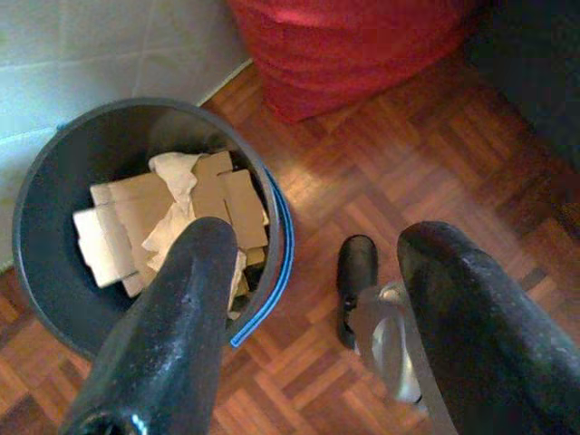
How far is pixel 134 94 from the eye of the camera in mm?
528

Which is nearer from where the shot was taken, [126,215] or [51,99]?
[51,99]

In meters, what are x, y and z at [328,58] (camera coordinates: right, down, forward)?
(0.057, -0.217, 0.499)

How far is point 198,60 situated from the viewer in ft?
1.858

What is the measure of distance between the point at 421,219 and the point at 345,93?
10.19 inches

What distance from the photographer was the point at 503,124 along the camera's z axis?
64.7cm

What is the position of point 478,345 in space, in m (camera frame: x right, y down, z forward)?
(0.034, 0.023, 0.064)

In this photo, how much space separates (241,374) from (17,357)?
16.98 inches

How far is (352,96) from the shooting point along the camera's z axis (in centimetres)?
63.1

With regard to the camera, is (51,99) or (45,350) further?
(45,350)

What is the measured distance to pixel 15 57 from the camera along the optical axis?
14.62 inches

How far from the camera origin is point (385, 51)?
0.542 m

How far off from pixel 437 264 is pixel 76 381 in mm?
794

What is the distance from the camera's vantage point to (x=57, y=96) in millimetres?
443

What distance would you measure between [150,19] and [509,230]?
0.654 m

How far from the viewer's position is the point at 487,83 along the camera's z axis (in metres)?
0.653

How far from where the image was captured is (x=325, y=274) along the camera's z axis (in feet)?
2.153

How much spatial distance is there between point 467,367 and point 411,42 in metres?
0.592

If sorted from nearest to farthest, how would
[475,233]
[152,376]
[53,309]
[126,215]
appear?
1. [152,376]
2. [53,309]
3. [126,215]
4. [475,233]

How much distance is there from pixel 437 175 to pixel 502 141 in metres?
0.132

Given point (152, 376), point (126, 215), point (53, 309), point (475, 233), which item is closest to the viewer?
point (152, 376)

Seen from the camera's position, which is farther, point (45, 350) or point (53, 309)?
point (45, 350)

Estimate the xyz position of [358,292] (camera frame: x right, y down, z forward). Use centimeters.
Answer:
(11.6, 12.4, 59.0)
